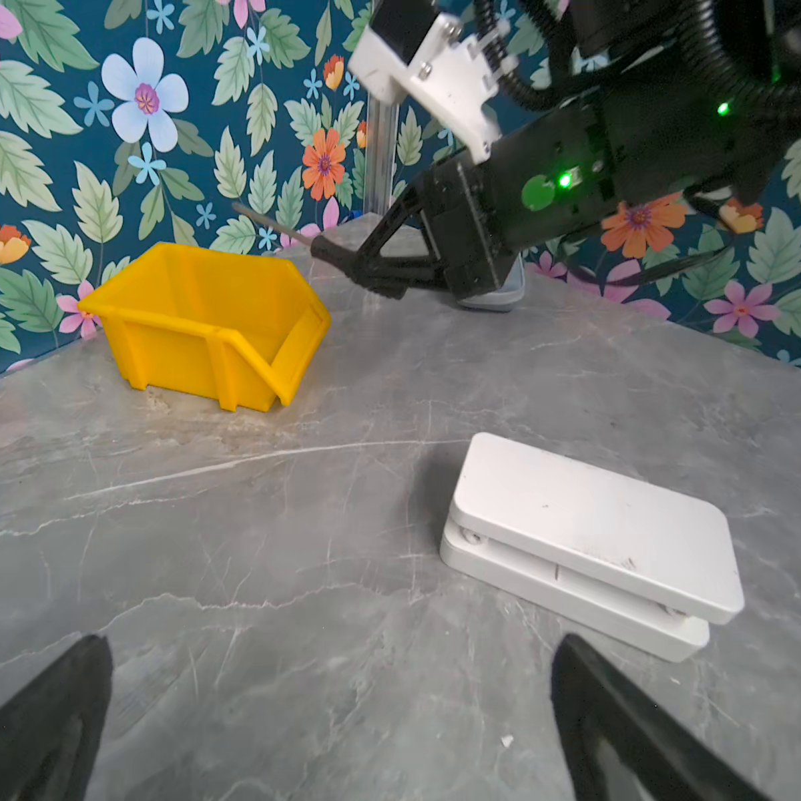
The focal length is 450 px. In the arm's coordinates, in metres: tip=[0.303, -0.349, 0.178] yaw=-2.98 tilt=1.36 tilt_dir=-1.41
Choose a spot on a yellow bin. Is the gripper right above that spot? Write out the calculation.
Yellow bin: pixel (249, 318)
Spot straight below the gripper: below the picture
Error right in the picture ≈ -0.083 m
Error up in the picture ≈ 0.367 m
Picture right, in the arm's axes = (cos(yaw), sin(yaw)) = (cos(-2.98), sin(-2.98)) = (-0.987, -0.161)
Picture up, in the arm's axes = (-sin(yaw), cos(yaw)) = (0.161, -0.987)
Move = error right * picture right + error up * picture up = -0.083 * (-0.987, -0.161) + 0.367 * (0.161, -0.987) = (0.141, -0.349) m
Target = tip + move = (0.303, -0.349) + (0.141, -0.349) = (0.444, -0.698) m
Distance to move = sqrt(0.141^2 + (-0.349)^2) = 0.376 m
Lined up (within 0.02 m)? 0.376 >= 0.02, so no
